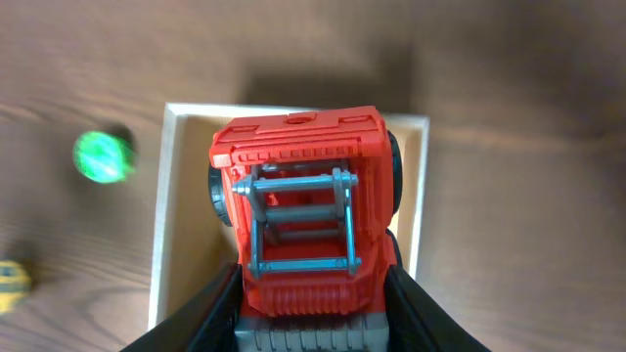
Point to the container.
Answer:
(158,215)

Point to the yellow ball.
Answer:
(12, 285)

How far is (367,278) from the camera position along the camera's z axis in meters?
0.082

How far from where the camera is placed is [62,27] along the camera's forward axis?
1.206 ft

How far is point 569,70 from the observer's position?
0.273 metres

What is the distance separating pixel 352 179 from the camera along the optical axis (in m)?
0.079

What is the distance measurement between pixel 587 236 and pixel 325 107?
0.259m

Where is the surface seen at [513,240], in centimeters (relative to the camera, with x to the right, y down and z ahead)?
(18.3, 5.9, 28.4)

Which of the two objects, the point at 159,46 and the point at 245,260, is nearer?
the point at 245,260

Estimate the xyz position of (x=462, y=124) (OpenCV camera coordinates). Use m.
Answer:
(0.140, -0.046, 0.290)

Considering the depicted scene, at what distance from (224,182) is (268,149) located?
0.053ft

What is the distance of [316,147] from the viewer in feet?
0.262

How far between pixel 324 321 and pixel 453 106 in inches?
10.47

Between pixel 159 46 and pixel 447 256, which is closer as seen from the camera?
pixel 447 256

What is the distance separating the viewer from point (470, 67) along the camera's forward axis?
11.35 inches

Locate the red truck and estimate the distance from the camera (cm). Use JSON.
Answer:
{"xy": [304, 197], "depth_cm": 8.7}

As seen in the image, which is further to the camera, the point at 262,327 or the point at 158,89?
the point at 158,89

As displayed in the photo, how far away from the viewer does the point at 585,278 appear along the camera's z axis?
274 mm

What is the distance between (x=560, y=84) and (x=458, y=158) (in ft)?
0.349

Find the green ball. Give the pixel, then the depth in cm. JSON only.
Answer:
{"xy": [103, 157], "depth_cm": 32.9}

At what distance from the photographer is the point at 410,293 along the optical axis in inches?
2.89
